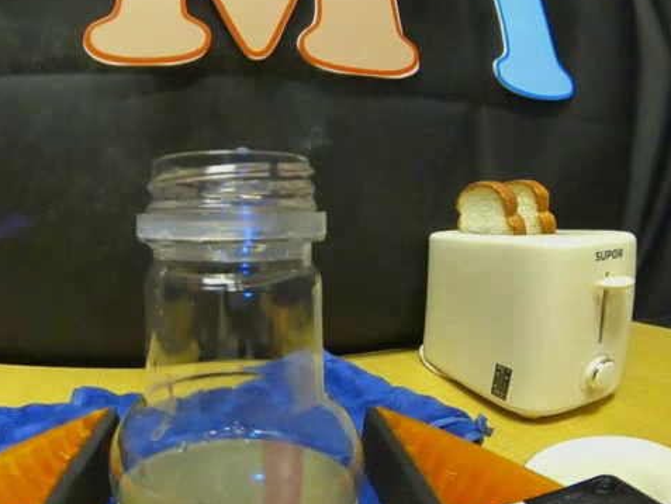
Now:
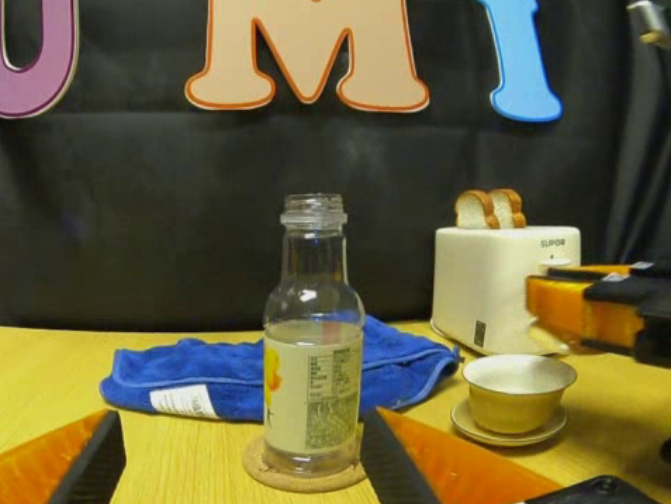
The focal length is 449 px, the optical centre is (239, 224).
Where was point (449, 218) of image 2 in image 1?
[447, 219]
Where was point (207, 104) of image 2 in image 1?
[115, 59]
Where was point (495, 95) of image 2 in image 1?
[499, 63]
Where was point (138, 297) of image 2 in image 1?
[29, 323]
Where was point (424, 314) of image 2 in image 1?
[410, 342]
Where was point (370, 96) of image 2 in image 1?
[342, 54]
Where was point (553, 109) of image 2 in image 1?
[564, 86]
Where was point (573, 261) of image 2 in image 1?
[630, 277]
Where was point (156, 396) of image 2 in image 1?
hidden
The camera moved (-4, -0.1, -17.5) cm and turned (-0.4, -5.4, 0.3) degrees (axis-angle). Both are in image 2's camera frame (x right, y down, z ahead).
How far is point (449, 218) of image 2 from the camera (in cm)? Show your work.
Match in image 1: (447, 219)
Lens distortion: too large to triangulate
Estimated depth: about 61.2 cm
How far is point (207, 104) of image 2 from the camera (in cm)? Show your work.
Match in image 1: (115, 59)
Lens distortion: too large to triangulate
Estimated depth: about 58.9 cm
